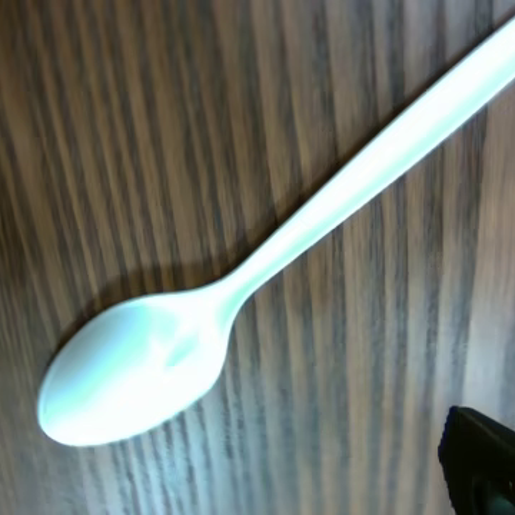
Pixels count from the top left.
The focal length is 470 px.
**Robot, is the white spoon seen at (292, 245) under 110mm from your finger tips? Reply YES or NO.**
YES

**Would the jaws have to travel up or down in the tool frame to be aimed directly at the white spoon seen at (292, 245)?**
up

